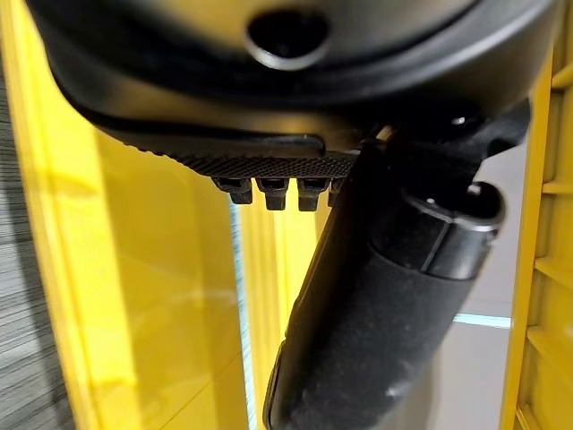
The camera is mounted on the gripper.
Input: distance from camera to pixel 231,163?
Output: Approximately 0.086 meters
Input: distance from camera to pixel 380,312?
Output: Approximately 0.067 meters
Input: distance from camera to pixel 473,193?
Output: Approximately 0.060 meters
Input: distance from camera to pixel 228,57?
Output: Approximately 0.048 meters
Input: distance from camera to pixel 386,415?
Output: Approximately 0.077 meters
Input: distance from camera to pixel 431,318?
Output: Approximately 0.065 meters
